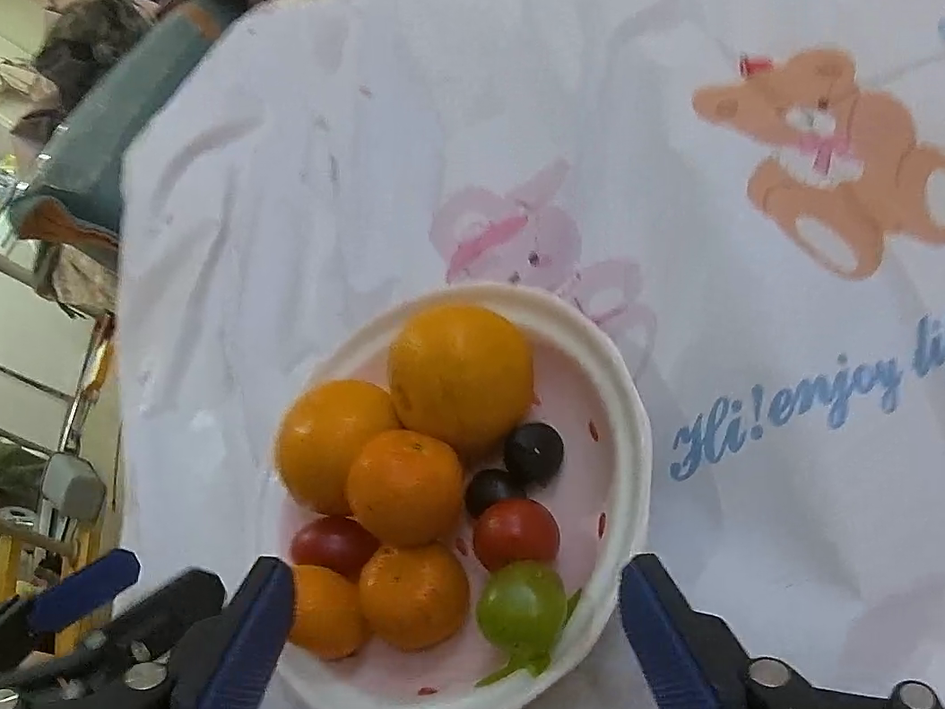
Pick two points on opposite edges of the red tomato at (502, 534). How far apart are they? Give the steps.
Real span ≈ 3.1 cm
Opposite edges: (471, 540), (557, 526)
Apparent span = √((557 − 471)² + (540 − 526)²) = 87 px
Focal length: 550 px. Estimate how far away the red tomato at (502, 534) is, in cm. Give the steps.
Distance from the camera = focal length × real span ÷ apparent span = 550 × 3.1 ÷ 87 = 19.6 cm
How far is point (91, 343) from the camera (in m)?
2.216
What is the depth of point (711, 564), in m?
0.158
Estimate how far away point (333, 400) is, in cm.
23.4
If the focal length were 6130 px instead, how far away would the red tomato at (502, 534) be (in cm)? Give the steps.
Distance from the camera = focal length × real span ÷ apparent span = 6130 × 3.1 ÷ 87 = 218.4 cm
